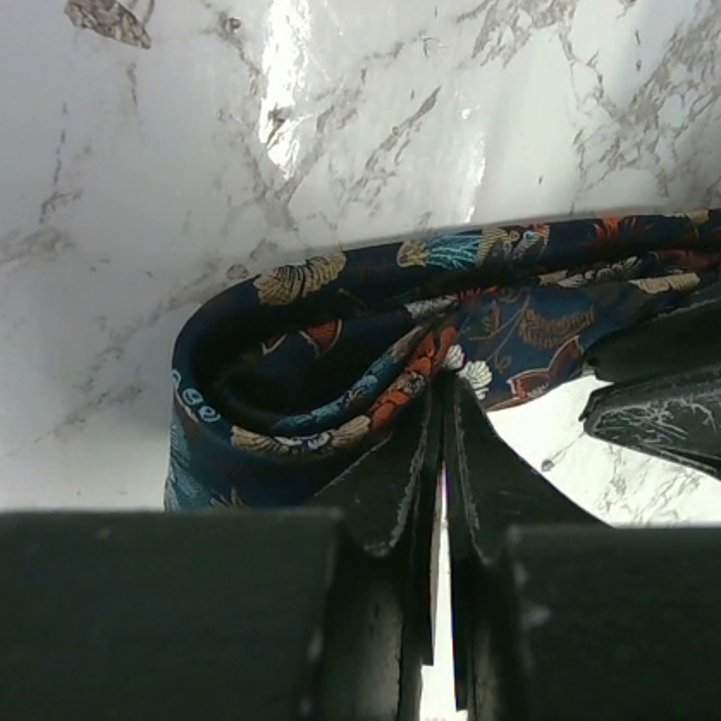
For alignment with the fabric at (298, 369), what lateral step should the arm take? Approximately 1.0 in left.
